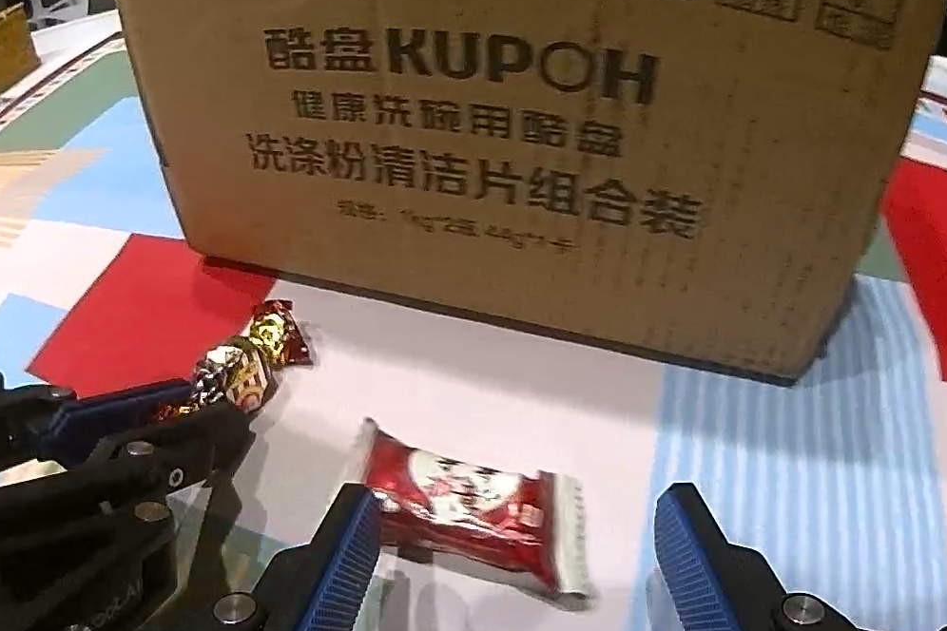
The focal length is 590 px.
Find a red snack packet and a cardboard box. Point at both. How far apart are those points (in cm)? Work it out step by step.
Red snack packet: at (521, 524), depth ≈ 12.9 cm
Cardboard box: at (580, 65), depth ≈ 11.7 cm
Offset across the image ≈ 10.2 cm
Depth offset = 12.9 - 11.7 = 1.2 cm
Distance = √(offset across the image² + depth offset²) = √(10.2² + 1.2²) = 10.3 cm
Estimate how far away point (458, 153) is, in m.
0.14
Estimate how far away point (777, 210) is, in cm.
12.8
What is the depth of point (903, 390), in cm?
17.1
